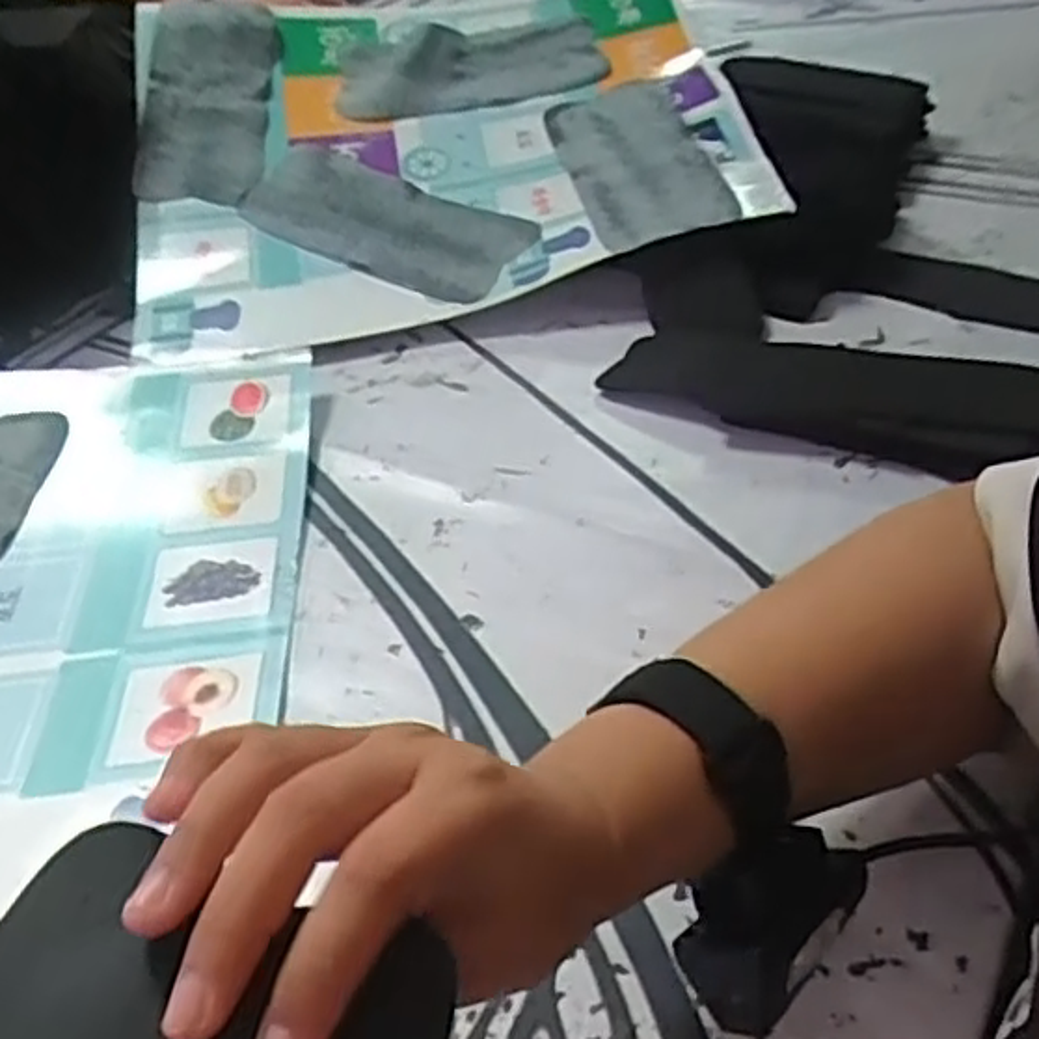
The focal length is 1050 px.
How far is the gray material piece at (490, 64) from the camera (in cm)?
91.2
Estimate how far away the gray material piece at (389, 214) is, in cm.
81.6
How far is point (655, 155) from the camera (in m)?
0.796
